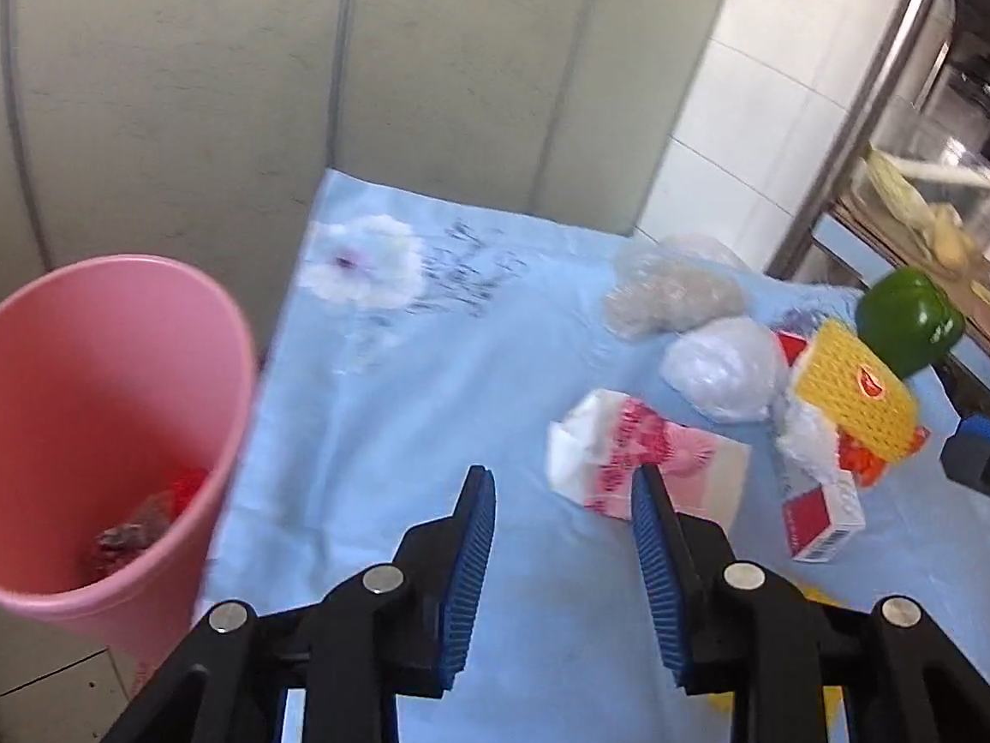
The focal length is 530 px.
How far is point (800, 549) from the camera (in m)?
0.237
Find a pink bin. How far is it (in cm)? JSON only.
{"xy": [110, 374], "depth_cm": 26.8}
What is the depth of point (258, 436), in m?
0.199
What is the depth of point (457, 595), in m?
0.081
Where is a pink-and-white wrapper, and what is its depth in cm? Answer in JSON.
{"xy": [611, 433], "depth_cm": 22.7}
